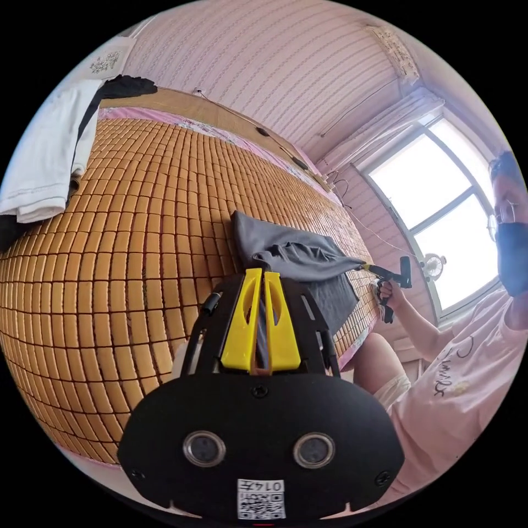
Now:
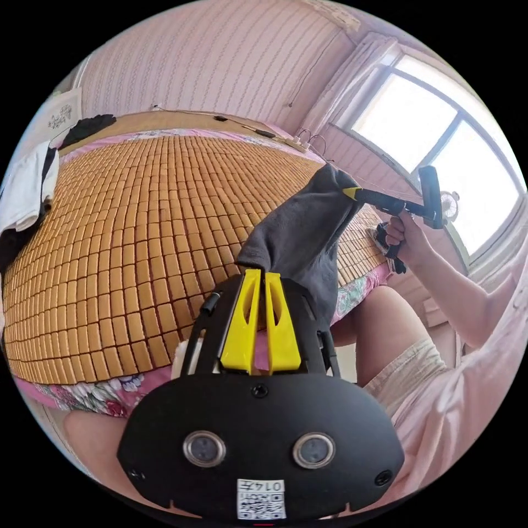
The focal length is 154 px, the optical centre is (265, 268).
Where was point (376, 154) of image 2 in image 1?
[384, 207]
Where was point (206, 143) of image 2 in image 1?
[266, 167]
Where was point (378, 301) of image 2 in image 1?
[371, 345]
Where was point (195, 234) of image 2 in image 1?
hidden
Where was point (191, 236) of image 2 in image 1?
hidden
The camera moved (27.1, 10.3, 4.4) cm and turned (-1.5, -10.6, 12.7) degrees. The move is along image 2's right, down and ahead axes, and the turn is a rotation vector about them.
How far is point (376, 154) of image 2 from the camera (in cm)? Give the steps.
Match in image 1: (384, 207)
Lens distortion: too large to triangulate
Estimated depth: about 100.8 cm
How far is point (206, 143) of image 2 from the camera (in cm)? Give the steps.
Match in image 1: (266, 167)
Lens distortion: too large to triangulate
Estimated depth: about 51.4 cm
